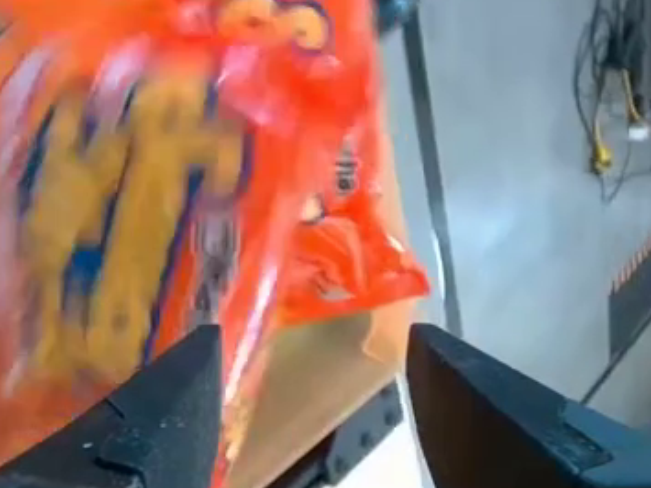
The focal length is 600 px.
* **the red-orange noodle packet near x=149, y=147 from gripper fingertips:** 9.5 centimeters
